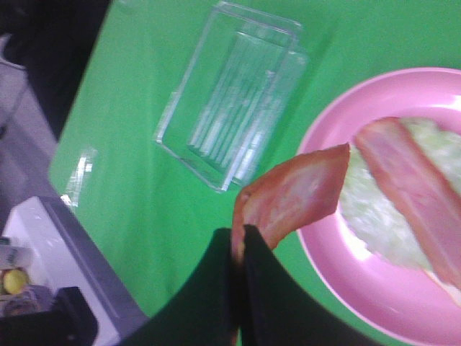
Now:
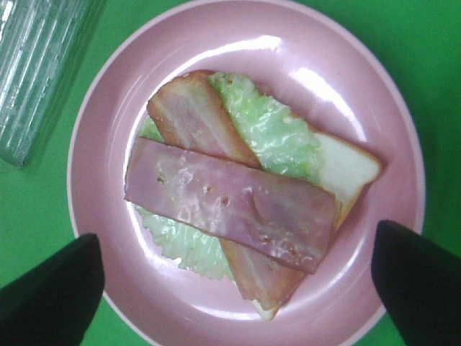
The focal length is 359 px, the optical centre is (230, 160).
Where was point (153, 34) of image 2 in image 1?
[358, 95]
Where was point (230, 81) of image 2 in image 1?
[414, 122]
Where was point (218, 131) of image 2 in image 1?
[409, 155]
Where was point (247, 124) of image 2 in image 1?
[432, 150]
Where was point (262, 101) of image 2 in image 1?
[444, 135]
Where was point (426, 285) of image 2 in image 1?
on the gripper
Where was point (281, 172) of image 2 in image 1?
out of view
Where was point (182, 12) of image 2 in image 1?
[381, 80]
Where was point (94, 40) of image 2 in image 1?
[304, 104]
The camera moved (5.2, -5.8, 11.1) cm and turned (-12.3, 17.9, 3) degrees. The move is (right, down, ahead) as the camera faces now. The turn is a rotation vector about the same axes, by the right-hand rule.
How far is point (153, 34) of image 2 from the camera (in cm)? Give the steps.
In image 1: (358, 95)
Lens distortion: small
Corrected for the turn = (358, 95) rotated by (12.3, -17.9, -3) degrees = (239, 13)
Shift in x = 239 - 153 = 86 px
Pixels from centre = 239 - 230 = 9 px
Depth = (focal length * move right - pixels from centre * move ahead) / shift = (359 * 5.2 - 9 * 11.1) / 86 = (1866.8 - 99.9) / 86 = 1766.9 / 86 = 20.5 cm
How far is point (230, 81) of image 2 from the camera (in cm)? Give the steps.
In image 1: (414, 122)
Lens distortion: small
Corrected for the turn = (414, 122) rotated by (12.3, -17.9, -3) degrees = (289, 42)
Shift in x = 289 - 230 = 59 px
Pixels from centre = 289 - 230 = 59 px
Depth = (focal length * move right - pixels from centre * move ahead) / shift = (359 * 5.2 - 59 * 11.1) / 59 = (1866.8 - 654.9) / 59 = 1211.9 / 59 = 20.5 cm
